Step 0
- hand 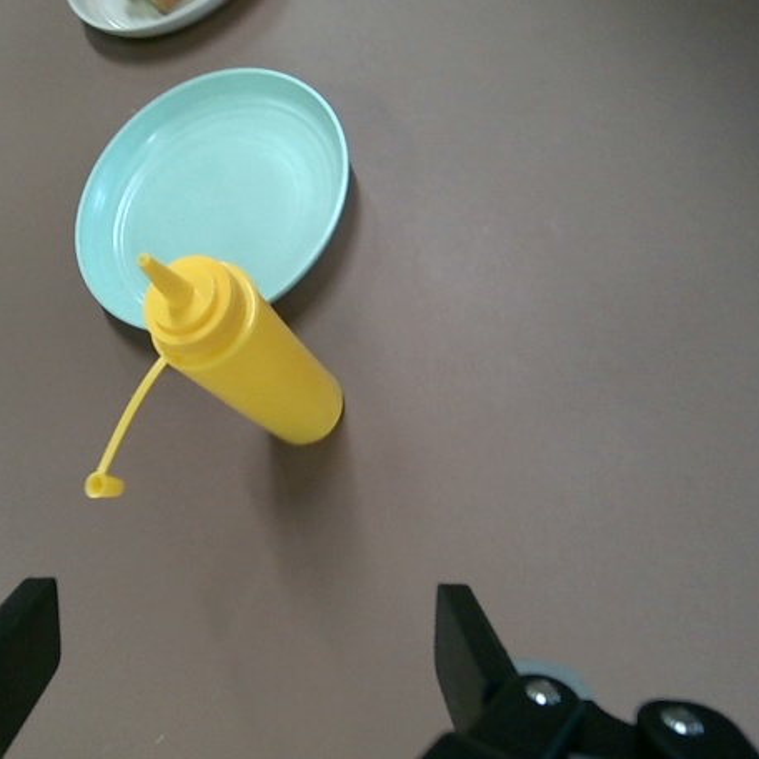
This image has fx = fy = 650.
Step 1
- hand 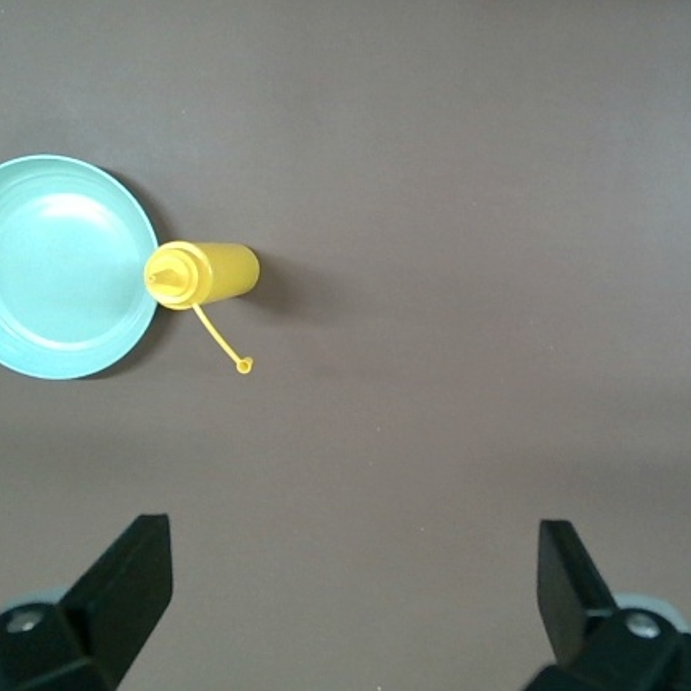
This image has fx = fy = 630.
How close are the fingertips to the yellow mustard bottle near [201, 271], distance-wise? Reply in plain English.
About 0.308 metres straight-line.
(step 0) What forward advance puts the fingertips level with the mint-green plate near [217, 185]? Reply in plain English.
The mint-green plate near [217, 185] is 0.302 metres ahead.
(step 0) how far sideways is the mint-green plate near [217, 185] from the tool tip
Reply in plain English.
0.041 metres to the left or so.
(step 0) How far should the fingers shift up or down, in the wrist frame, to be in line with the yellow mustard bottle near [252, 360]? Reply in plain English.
Looks like 0.049 metres up.
